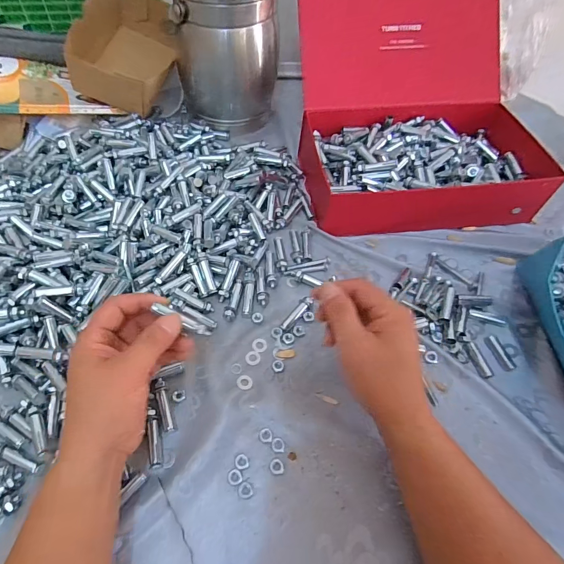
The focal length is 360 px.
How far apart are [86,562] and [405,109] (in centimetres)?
64.0

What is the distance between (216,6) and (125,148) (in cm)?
22.9

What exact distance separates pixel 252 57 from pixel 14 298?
0.468m

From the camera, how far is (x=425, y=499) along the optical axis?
0.287 meters

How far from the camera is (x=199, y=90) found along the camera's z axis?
57.6 cm

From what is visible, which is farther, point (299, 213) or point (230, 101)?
point (230, 101)

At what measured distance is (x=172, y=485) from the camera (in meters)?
0.317

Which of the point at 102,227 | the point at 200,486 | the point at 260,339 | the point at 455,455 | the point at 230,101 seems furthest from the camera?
the point at 230,101

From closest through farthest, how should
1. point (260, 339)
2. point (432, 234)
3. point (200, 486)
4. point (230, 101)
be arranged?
point (200, 486)
point (260, 339)
point (432, 234)
point (230, 101)

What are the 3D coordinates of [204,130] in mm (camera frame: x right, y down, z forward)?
(-131, -249, 588)

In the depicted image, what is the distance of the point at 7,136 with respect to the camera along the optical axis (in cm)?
54.7

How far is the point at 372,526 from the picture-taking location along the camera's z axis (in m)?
0.323

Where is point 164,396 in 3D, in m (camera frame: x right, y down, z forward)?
(-0.120, 0.115, 0.354)

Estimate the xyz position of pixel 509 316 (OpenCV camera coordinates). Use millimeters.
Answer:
(261, 40, 457)

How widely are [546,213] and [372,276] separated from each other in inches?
10.91

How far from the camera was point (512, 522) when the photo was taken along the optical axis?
0.901 ft

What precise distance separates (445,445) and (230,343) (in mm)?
222

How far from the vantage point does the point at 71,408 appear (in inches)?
9.99

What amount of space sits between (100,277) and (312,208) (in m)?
0.301

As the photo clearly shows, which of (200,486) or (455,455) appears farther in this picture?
(200,486)

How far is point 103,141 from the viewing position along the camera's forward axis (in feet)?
1.694

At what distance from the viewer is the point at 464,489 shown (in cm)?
27.5

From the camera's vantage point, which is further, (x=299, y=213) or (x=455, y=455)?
(x=299, y=213)
